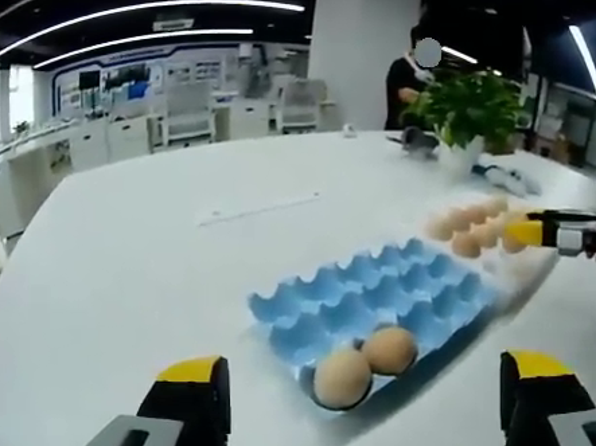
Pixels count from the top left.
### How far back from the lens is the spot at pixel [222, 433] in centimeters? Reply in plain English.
Seen from the camera, the spot at pixel [222, 433] lies at a depth of 7.6cm.

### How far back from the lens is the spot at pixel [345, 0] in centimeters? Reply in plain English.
Seen from the camera, the spot at pixel [345, 0] lies at a depth of 264.0cm.

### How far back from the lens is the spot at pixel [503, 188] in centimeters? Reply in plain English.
Seen from the camera, the spot at pixel [503, 188] lies at a depth of 64.9cm.

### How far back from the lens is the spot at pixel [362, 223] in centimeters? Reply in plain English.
Seen from the camera, the spot at pixel [362, 223] lies at a depth of 45.9cm.

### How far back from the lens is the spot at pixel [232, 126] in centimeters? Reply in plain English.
Seen from the camera, the spot at pixel [232, 126] lies at a depth of 248.9cm.

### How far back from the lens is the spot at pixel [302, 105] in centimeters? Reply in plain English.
Seen from the camera, the spot at pixel [302, 105] lies at a depth of 270.4cm.

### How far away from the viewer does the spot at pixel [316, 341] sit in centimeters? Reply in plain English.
In camera coordinates, the spot at pixel [316, 341] has a depth of 23.0cm.

